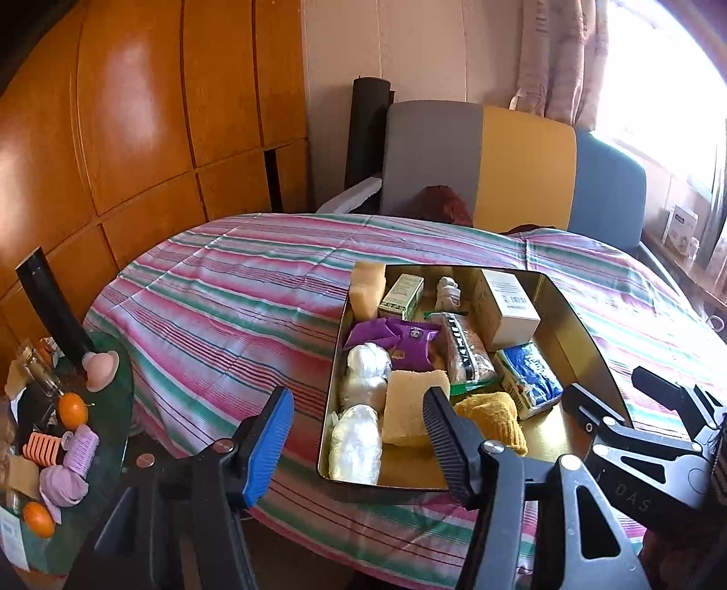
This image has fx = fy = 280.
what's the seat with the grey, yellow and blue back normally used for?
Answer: Sitting on.
whether pixel <301, 344> is farther from the viewer than the striped pink-and-green bedspread at <218, 291>
Answer: No
From the camera's viewpoint, is the gold rectangular metal tin at <586, 336> closer in than pixel <186, 290>?
Answer: Yes
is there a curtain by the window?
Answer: Yes, a light patterned curtain hangs beside it.
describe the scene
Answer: A metal container of mixed packets, small boxes and sponge-like blocks sits on a striped cloth in a wood-panelled room. Black gripper parts, some with blue pads, reach in from the bottom and right. A multicoloured chair back and a bright window are behind, and a dark green surface with assorted items is at the left.
